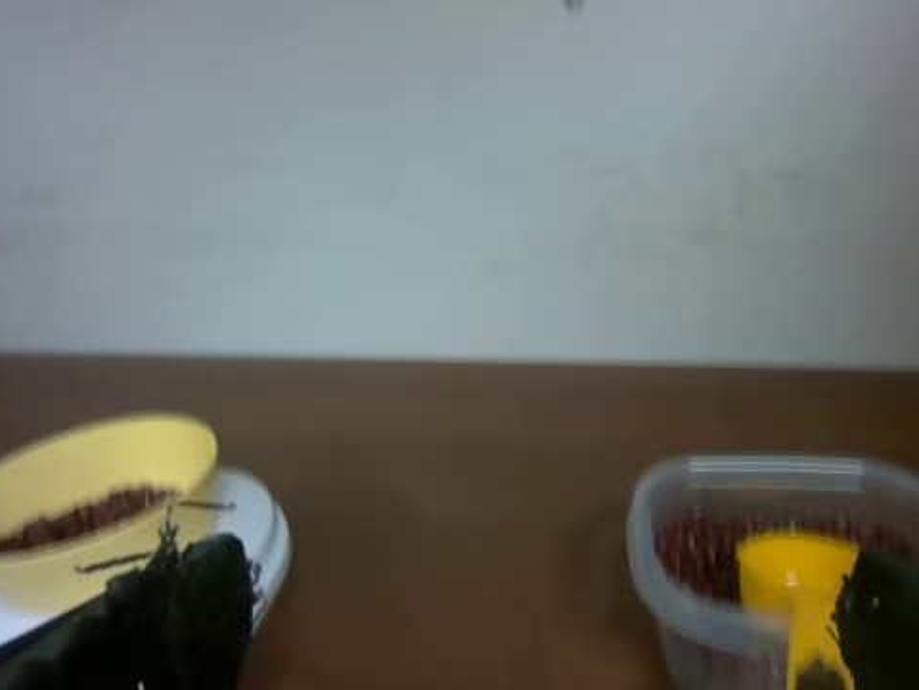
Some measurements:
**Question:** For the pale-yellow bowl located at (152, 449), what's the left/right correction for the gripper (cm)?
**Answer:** The left-right offset of the pale-yellow bowl located at (152, 449) with respect to the end effector is 24.3 centimetres left.

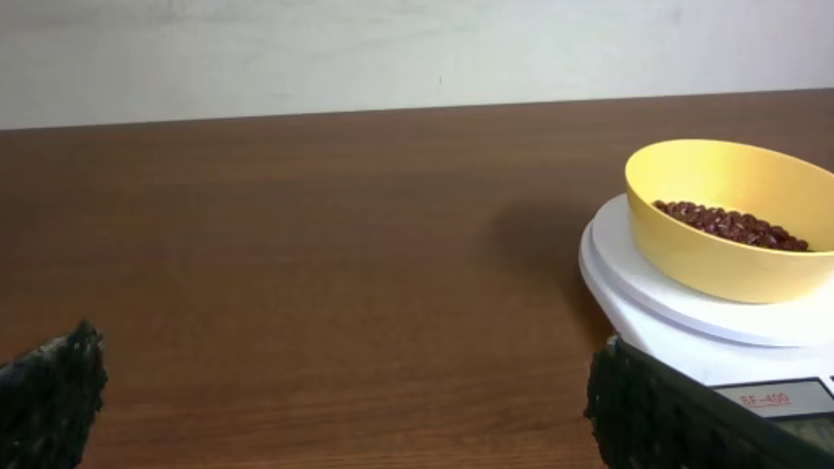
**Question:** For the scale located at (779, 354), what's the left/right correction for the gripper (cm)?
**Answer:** The left-right offset of the scale located at (779, 354) with respect to the end effector is 22.3 centimetres right.

